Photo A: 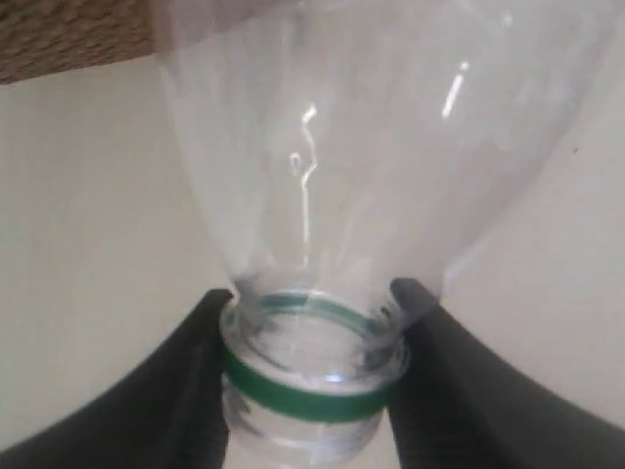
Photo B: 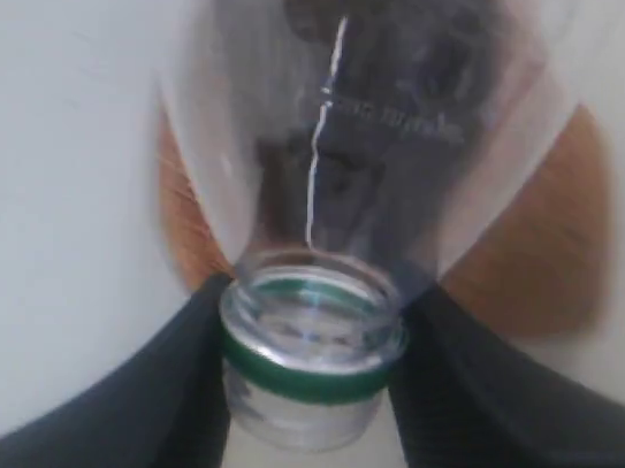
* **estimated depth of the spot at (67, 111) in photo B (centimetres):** 36.9
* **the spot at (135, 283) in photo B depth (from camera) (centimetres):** 46.4
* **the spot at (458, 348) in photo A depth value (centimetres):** 9.7
